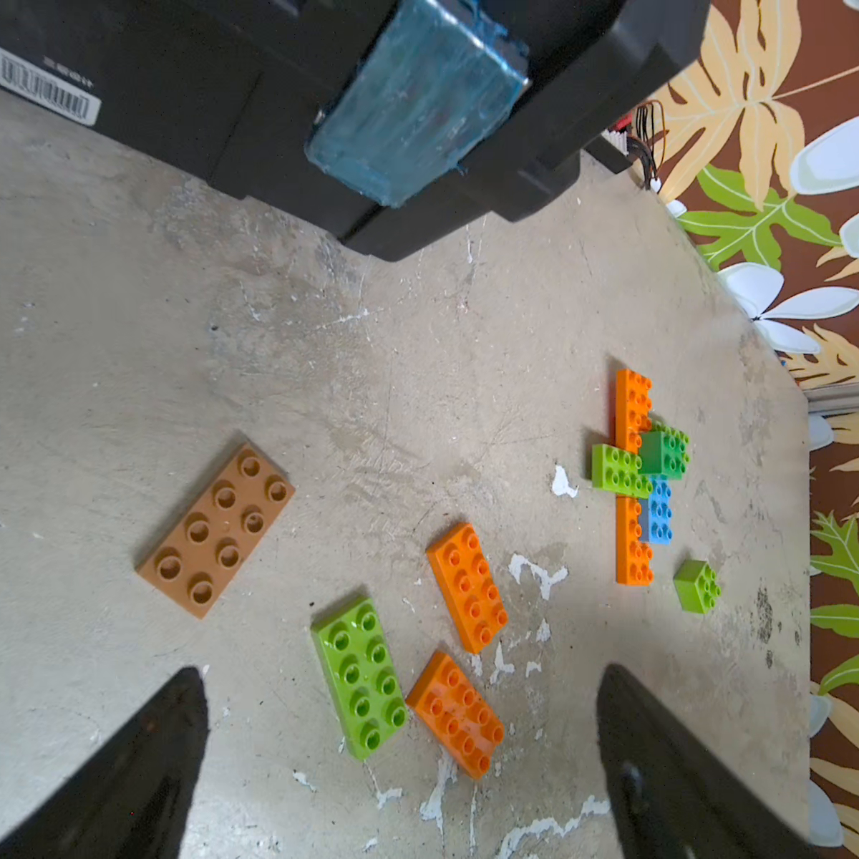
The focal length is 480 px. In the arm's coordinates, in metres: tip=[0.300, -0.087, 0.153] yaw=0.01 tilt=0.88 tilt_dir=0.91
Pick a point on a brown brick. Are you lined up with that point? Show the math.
Brown brick: at (217, 531)
Going straight down, the gripper lands at: (217, 604)
Offset right in the picture: about -0.001 m
Offset up in the picture: about 0.027 m
Picture right, in the arm's axes = (cos(yaw), sin(yaw)) = (cos(0.01), sin(0.01)) = (1.000, 0.010)
Picture up, in the arm's axes = (-sin(yaw), cos(yaw)) = (-0.010, 1.000)
Move = offset right * picture right + offset up * picture up = -0.001 * (1.000, 0.010) + 0.027 * (-0.010, 1.000) = (-0.001, 0.027) m
Target = tip + move = (0.300, -0.087) + (-0.001, 0.027) = (0.299, -0.060) m
Distance to move = sqrt((-0.001)^2 + 0.027^2) = 0.027 m
Lined up (within 0.02 m)? 0.027 >= 0.02, so no
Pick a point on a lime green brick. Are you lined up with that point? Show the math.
Lime green brick: at (361, 678)
Going straight down, the gripper lands at: (217, 604)
Offset right in the picture: about 0.070 m
Offset up in the picture: about -0.039 m
Picture right, in the arm's axes = (cos(yaw), sin(yaw)) = (cos(0.01), sin(0.01)) = (1.000, 0.010)
Picture up, in the arm's axes = (-sin(yaw), cos(yaw)) = (-0.010, 1.000)
Move = offset right * picture right + offset up * picture up = 0.070 * (1.000, 0.010) + (-0.039) * (-0.010, 1.000) = (0.070, -0.038) m
Target = tip + move = (0.300, -0.087) + (0.070, -0.038) = (0.370, -0.125) m
Distance to move = sqrt(0.070^2 + (-0.038)^2) = 0.080 m
Lined up (within 0.02 m)? 0.080 >= 0.02, so no
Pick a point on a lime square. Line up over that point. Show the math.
Lime square: at (697, 585)
Going straight down, the gripper lands at: (217, 604)
Offset right in the picture: about 0.408 m
Offset up in the picture: about -0.023 m, after correcting for the viewing angle (in raw pixels, the point is above the landing spot)
Picture right, in the arm's axes = (cos(yaw), sin(yaw)) = (cos(0.01), sin(0.01)) = (1.000, 0.010)
Picture up, in the arm's axes = (-sin(yaw), cos(yaw)) = (-0.010, 1.000)
Move = offset right * picture right + offset up * picture up = 0.408 * (1.000, 0.010) + (-0.023) * (-0.010, 1.000) = (0.408, -0.019) m
Target = tip + move = (0.300, -0.087) + (0.408, -0.019) = (0.708, -0.106) m
Distance to move = sqrt(0.408^2 + (-0.019)^2) = 0.408 m
Lined up already (within 0.02 m)? 0.408 >= 0.02, so no
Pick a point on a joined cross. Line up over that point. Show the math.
Joined cross: at (636, 477)
Going straight down, the gripper lands at: (217, 604)
Offset right in the picture: about 0.308 m
Offset up in the picture: about 0.060 m
Picture right, in the arm's axes = (cos(yaw), sin(yaw)) = (cos(0.01), sin(0.01)) = (1.000, 0.010)
Picture up, in the arm's axes = (-sin(yaw), cos(yaw)) = (-0.010, 1.000)
Move = offset right * picture right + offset up * picture up = 0.308 * (1.000, 0.010) + 0.060 * (-0.010, 1.000) = (0.307, 0.063) m
Target = tip + move = (0.300, -0.087) + (0.307, 0.063) = (0.607, -0.024) m
Distance to move = sqrt(0.307^2 + 0.063^2) = 0.313 m
Lined up already (within 0.02 m)? 0.313 >= 0.02, so no
